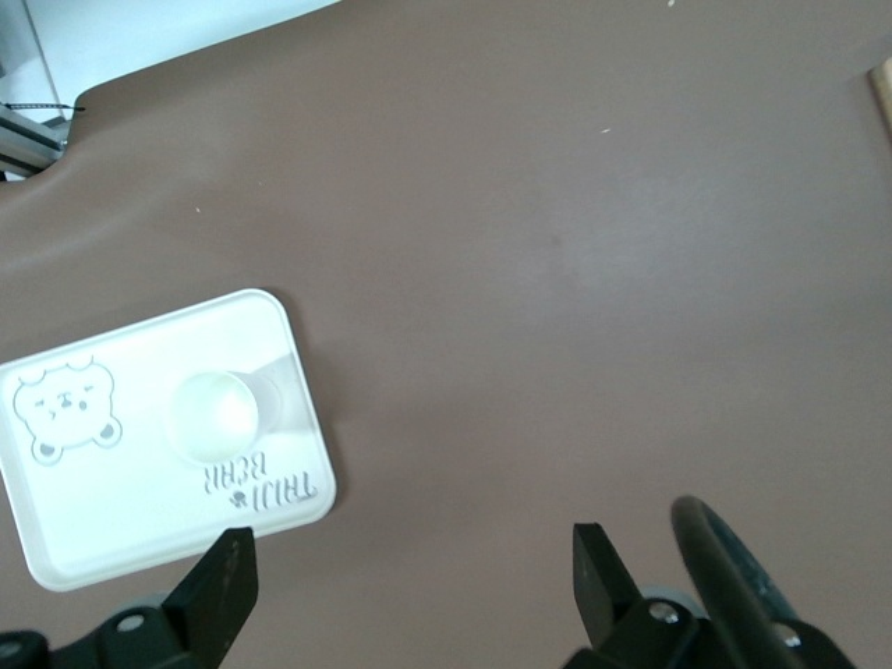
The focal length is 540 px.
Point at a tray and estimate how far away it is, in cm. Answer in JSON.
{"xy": [84, 530], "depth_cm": 51.3}
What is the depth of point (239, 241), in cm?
50.5
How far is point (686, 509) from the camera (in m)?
0.14
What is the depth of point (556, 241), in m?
0.49
